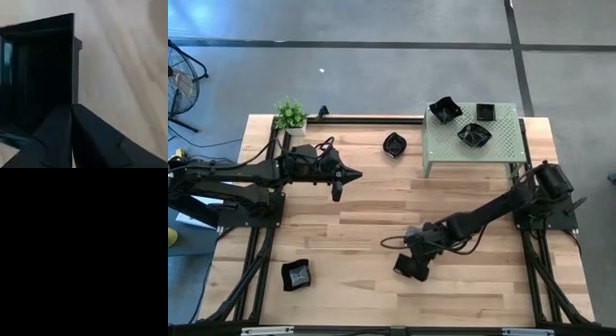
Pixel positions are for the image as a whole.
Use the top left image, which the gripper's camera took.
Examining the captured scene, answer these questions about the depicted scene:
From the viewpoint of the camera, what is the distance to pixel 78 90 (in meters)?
0.139

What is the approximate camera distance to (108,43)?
136 millimetres

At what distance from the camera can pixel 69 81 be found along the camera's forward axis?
4.94 inches

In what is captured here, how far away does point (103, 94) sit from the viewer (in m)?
0.137

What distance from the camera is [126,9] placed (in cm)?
13.3

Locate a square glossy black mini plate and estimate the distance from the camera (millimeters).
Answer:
[32,77], 138 millimeters

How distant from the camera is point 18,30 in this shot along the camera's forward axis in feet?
0.436

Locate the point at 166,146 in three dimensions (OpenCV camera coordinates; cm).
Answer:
(3.8, 2.9, 13.0)

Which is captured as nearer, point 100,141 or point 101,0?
point 100,141

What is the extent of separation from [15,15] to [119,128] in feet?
0.284

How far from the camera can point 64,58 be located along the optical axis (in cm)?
13.0

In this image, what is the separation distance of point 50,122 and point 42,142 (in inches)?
0.59

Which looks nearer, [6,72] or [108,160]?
[108,160]

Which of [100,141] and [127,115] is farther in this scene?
[127,115]

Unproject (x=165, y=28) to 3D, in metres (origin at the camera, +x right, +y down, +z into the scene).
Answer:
(0.038, -0.027, 0.129)

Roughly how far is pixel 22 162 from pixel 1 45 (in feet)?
0.306

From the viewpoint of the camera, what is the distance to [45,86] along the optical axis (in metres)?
0.134

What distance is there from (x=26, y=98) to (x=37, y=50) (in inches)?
1.05
